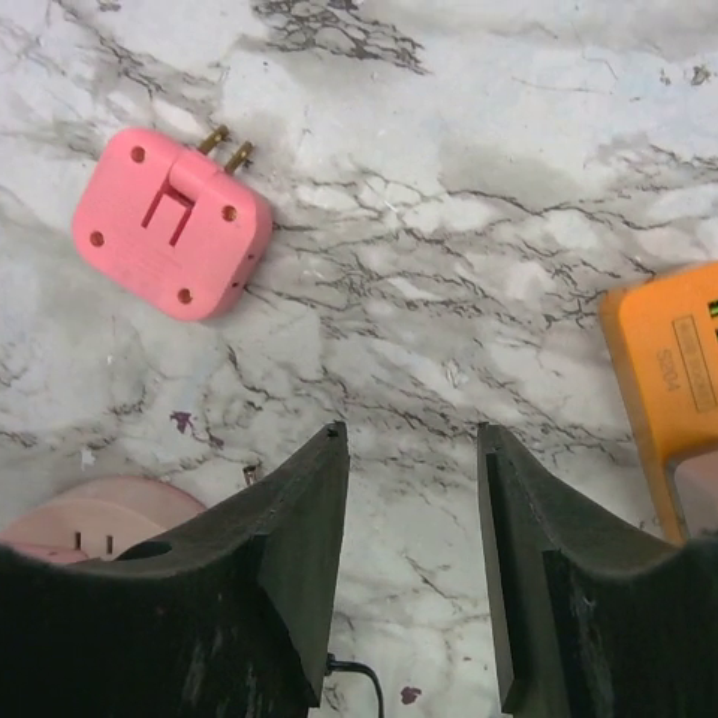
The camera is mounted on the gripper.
Query: If the orange USB hub were in the middle of the frame, which direction, left or right, would the camera turn to put the pale pink USB charger there instead?
Result: Left
Query: Reading the scene right to left like a line of text, which comes first, the pale pink USB charger or the orange USB hub?
Result: The orange USB hub
